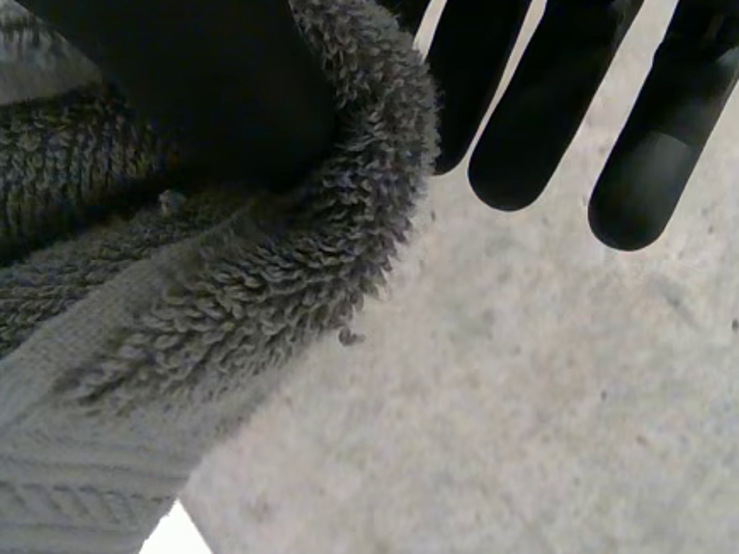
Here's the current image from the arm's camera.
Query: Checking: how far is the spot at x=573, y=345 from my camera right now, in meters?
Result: approx. 0.700 meters
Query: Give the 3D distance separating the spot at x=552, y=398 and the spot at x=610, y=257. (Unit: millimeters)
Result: approx. 161 millimeters
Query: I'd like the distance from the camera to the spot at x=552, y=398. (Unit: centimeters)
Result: approx. 70.1 centimeters
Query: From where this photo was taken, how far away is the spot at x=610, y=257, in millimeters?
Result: approx. 696 millimeters
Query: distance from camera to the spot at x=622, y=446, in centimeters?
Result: approx. 68.0 centimeters
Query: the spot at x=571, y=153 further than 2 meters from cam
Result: nope
